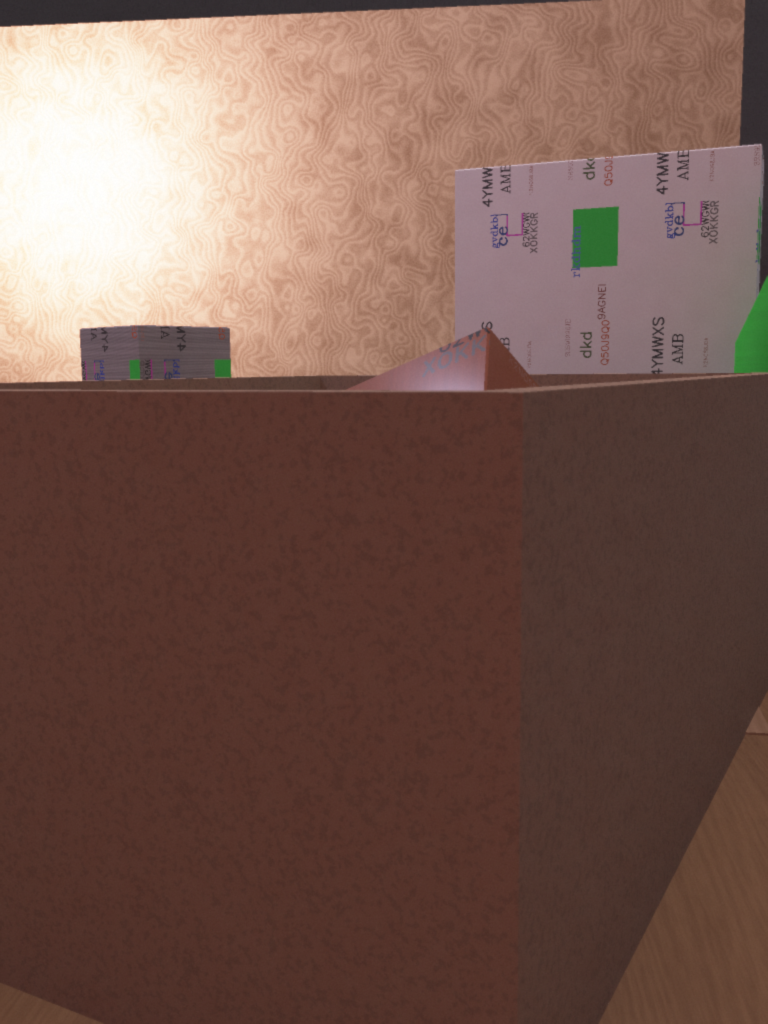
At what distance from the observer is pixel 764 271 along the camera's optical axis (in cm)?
350.9

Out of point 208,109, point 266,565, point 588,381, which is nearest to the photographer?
point 266,565

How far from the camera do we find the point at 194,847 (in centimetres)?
25.0

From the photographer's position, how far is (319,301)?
1108 mm

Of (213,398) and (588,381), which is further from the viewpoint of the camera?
(588,381)

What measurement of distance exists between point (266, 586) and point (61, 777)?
90mm

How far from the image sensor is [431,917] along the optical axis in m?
0.219

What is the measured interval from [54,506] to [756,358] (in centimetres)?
43.8

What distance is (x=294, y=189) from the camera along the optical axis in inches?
43.06

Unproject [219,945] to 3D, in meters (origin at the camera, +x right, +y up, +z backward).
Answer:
(-0.041, -0.107, -0.250)

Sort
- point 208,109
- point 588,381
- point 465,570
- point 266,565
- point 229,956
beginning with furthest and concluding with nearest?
point 208,109
point 588,381
point 229,956
point 266,565
point 465,570

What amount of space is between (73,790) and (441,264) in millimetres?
902

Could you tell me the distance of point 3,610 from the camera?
0.271 meters

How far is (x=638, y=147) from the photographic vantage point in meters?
1.054

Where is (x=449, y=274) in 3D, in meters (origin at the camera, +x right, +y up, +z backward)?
(0.071, 0.256, -1.091)

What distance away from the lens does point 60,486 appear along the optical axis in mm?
255

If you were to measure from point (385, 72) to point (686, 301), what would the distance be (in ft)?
1.864

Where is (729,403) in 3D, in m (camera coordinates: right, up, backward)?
(0.134, 0.042, -0.392)

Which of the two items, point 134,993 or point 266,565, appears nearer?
point 266,565

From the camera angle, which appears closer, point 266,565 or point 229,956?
point 266,565

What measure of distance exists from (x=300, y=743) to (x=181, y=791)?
4.0 cm

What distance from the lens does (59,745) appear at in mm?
268

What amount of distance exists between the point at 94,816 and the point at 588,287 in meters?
0.508
